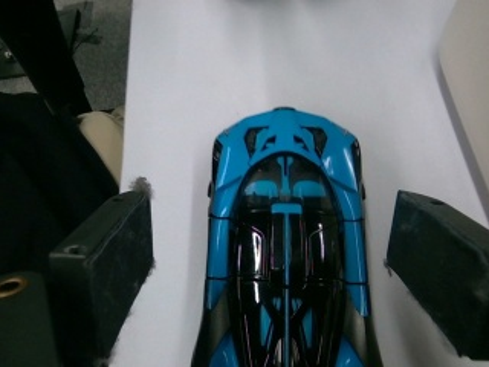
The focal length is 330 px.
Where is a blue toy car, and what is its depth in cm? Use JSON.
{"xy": [286, 318], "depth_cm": 11.3}
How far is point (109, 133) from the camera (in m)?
0.303
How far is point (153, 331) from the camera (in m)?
0.145
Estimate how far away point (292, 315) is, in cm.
11.4
